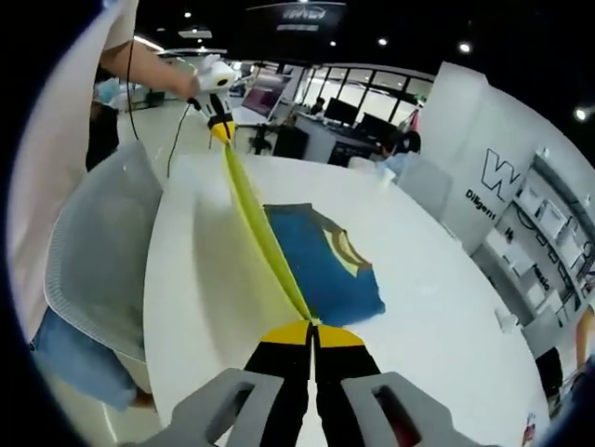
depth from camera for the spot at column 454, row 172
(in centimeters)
196.7 centimeters.
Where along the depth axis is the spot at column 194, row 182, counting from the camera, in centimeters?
49.5 centimeters.
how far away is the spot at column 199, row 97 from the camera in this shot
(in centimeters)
29.0 centimeters.
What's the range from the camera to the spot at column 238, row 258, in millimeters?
352 millimeters.
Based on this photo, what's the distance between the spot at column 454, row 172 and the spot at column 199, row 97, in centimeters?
276.4 centimeters.
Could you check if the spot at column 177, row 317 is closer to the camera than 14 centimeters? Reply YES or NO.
NO.
